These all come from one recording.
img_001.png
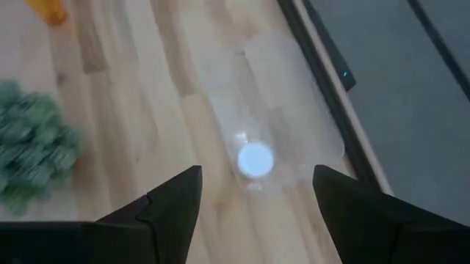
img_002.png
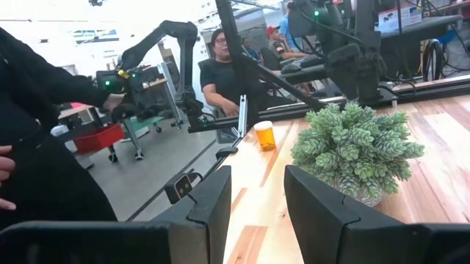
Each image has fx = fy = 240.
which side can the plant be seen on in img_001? Left.
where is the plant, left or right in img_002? Right.
